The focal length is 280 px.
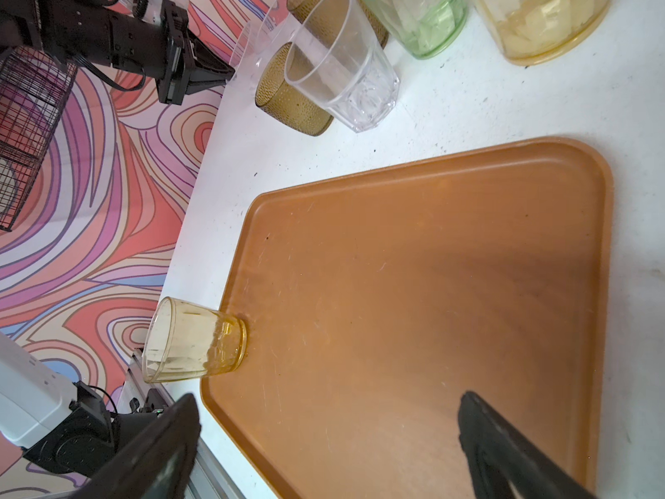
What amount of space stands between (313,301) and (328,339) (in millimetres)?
42

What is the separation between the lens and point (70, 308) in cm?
57.5

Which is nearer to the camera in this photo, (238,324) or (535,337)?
(535,337)

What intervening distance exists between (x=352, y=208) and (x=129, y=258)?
626 millimetres

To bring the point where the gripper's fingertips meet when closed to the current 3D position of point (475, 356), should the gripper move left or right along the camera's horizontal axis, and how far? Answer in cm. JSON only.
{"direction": "right", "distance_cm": 8.9}

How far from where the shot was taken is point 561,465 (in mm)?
134

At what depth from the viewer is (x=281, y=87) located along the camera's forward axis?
290 mm

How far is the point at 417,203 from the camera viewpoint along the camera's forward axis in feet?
0.743

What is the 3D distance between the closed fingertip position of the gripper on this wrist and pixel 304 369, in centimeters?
17.5

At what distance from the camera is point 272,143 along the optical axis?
44.8 centimetres

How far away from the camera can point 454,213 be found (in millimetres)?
203

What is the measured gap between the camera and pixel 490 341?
167 mm

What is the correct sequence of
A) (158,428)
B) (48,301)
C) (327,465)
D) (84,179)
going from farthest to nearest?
(84,179), (48,301), (327,465), (158,428)

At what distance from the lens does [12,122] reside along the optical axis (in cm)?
48.5

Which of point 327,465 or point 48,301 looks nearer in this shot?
point 327,465

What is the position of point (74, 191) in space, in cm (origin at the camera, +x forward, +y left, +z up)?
(57.9, 55.3, 11.6)

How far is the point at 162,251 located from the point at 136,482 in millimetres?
741

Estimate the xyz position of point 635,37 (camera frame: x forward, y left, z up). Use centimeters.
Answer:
(16.3, -17.0, 11.2)

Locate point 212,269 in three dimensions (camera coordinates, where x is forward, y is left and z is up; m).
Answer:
(0.471, 0.207, -0.032)

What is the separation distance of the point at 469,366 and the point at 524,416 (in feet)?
0.105

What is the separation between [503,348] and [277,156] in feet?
1.213

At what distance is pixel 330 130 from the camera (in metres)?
0.345

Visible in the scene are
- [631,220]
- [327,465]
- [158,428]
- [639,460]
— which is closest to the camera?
[158,428]

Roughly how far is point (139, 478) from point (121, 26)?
434mm

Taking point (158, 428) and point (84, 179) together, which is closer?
point (158, 428)

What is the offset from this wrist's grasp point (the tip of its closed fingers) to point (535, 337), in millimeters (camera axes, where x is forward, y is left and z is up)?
(59, -112, 6)

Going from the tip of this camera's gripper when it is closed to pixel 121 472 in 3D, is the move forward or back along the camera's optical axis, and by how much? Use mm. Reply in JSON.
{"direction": "back", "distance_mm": 32}
